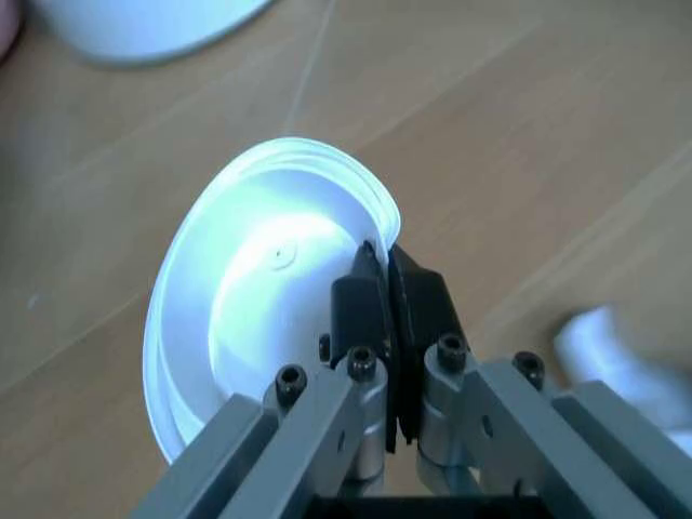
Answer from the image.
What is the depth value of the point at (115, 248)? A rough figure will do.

10 inches.

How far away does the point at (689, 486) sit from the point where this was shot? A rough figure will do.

2 inches.

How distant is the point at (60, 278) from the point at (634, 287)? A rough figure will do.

15 inches.

